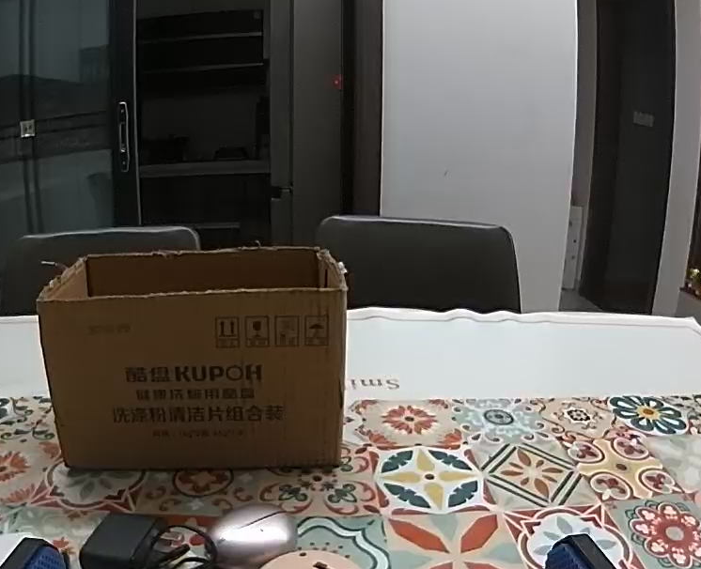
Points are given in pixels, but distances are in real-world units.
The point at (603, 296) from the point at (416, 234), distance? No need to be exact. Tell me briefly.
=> Straight line: 3.0m.
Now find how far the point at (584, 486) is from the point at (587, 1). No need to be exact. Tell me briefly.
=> I'd say 3.9m.
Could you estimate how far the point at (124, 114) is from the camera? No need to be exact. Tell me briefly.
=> 1.6m.
